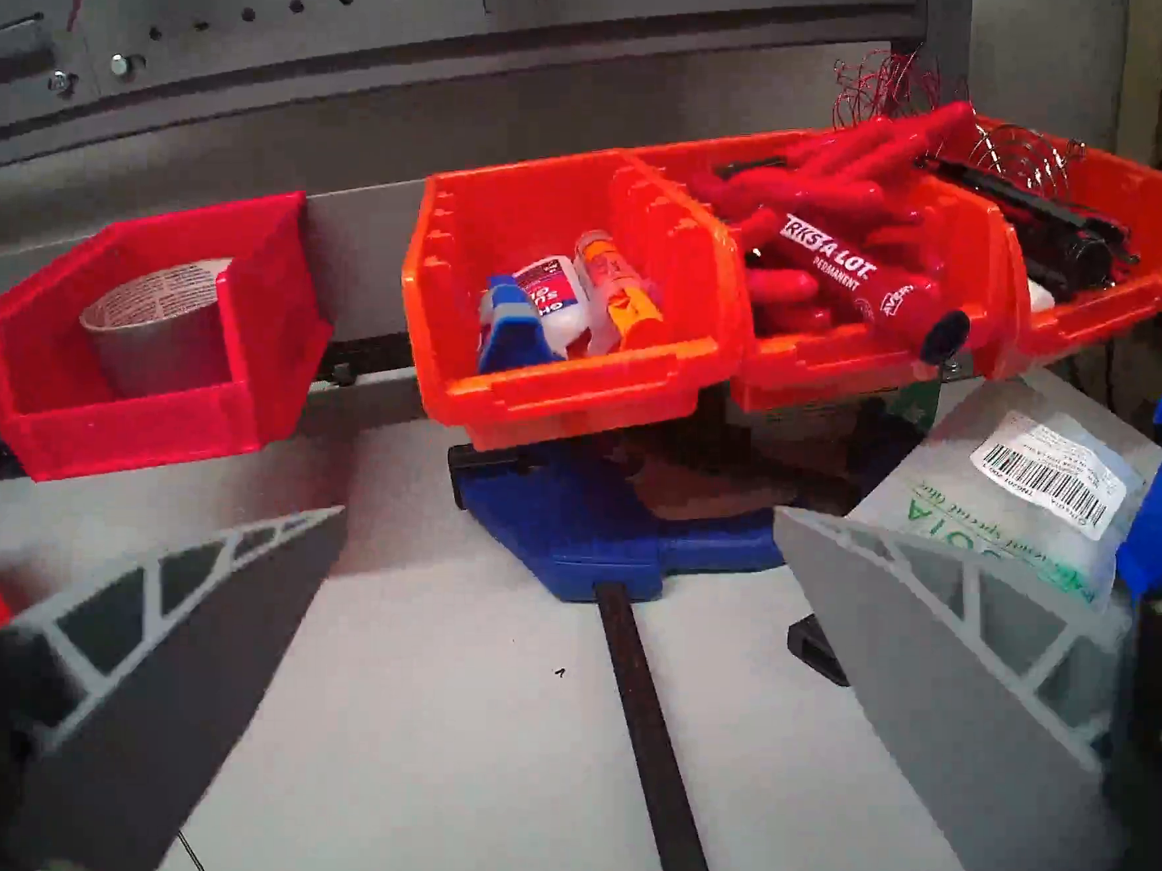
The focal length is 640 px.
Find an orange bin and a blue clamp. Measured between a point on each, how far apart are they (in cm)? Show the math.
Orange bin: at (496, 219), depth ≈ 33.4 cm
Blue clamp: at (561, 506), depth ≈ 29.2 cm
Difference in the image plane ≈ 14.3 cm
Depth difference = 33.4 - 29.2 = 4.2 cm
Distance = √(difference in the image plane² + depth difference²) = √(14.3² + 4.2²) = 14.9 cm
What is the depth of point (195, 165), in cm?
43.9
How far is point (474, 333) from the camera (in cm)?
23.5
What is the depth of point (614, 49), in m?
0.34
